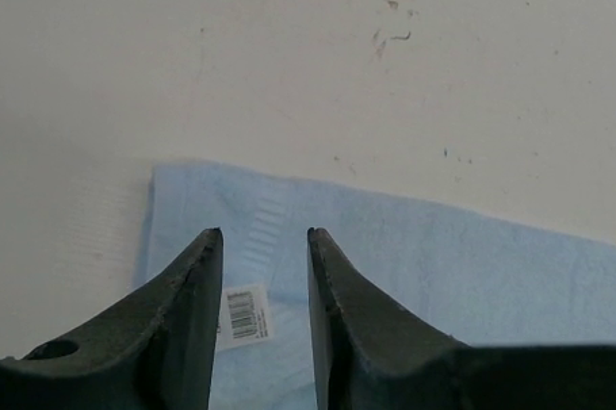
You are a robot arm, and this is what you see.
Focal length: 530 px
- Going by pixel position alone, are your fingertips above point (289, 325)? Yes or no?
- yes
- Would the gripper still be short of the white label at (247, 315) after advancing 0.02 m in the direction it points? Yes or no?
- yes
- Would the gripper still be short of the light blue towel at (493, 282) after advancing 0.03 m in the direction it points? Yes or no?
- yes
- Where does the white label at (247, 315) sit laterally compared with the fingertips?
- 0.019 m to the left
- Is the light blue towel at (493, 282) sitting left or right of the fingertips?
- right
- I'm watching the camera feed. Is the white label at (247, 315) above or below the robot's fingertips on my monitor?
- below
